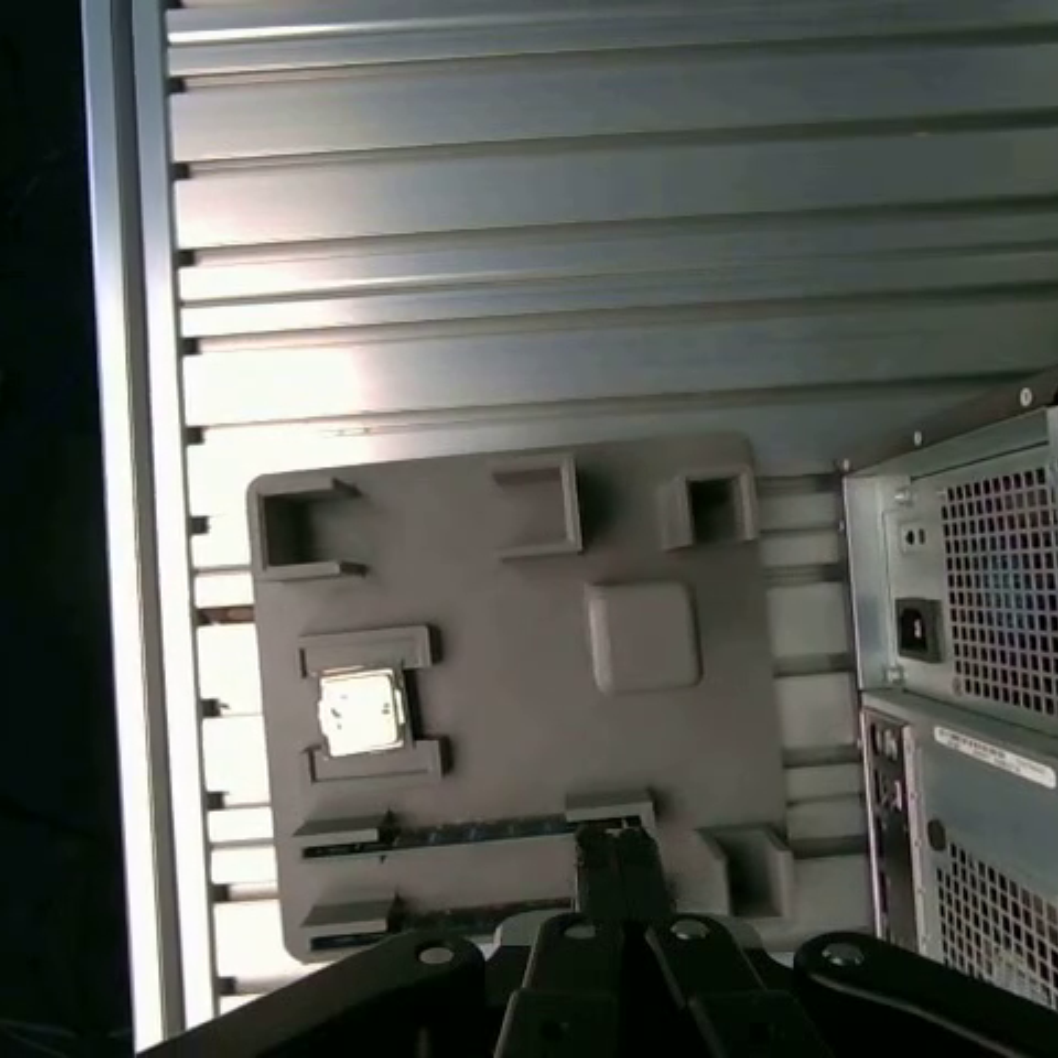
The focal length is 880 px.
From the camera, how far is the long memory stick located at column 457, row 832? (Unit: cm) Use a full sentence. The long memory stick located at column 457, row 832 is at a depth of 36.3 cm.
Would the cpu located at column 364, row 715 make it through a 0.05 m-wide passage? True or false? true
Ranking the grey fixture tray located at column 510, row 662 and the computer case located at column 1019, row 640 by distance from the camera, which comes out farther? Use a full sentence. When the grey fixture tray located at column 510, row 662 and the computer case located at column 1019, row 640 are compared by camera distance, the farther is the grey fixture tray.
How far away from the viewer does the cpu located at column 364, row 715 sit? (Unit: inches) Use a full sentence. From the viewpoint of this photo, the cpu located at column 364, row 715 is 14.2 in away.
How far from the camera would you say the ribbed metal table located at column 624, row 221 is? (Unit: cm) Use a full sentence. The camera sees the ribbed metal table located at column 624, row 221 at a depth of 39.0 cm.
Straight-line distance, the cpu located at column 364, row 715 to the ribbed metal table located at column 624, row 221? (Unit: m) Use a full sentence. The distance of the cpu located at column 364, row 715 from the ribbed metal table located at column 624, row 221 is about 0.243 m.
